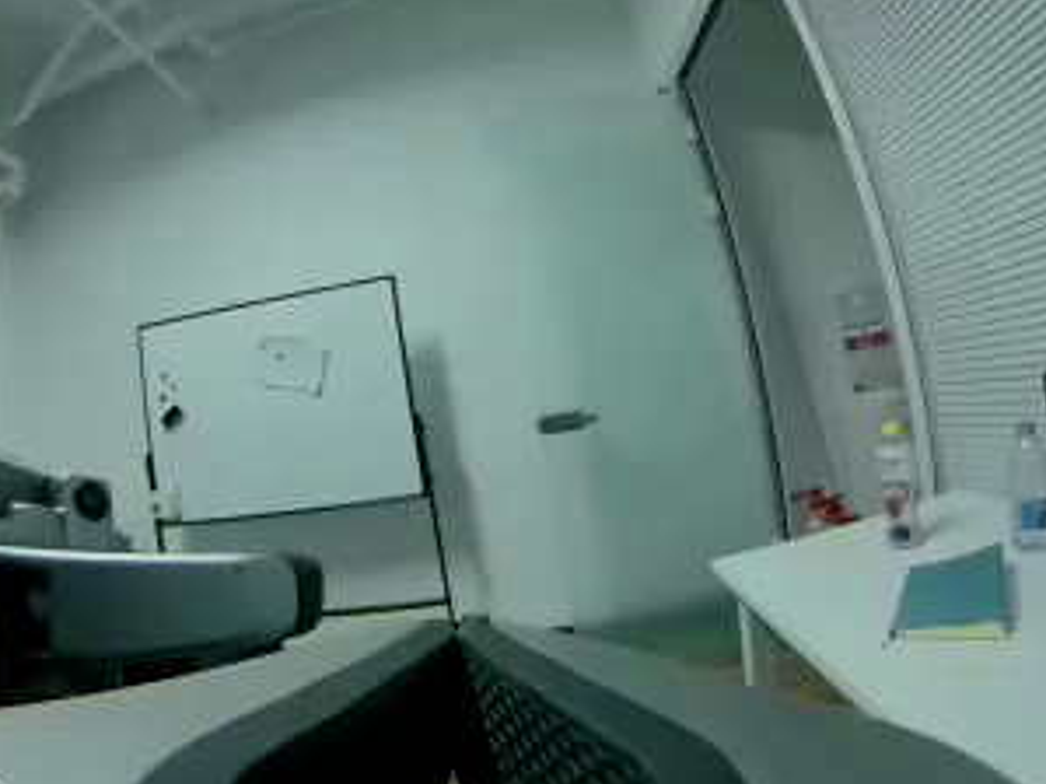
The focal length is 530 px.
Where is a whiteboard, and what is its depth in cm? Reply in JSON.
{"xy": [271, 404], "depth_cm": 206.5}
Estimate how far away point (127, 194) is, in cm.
255.7
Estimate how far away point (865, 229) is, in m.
2.17
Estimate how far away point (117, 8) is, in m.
2.16
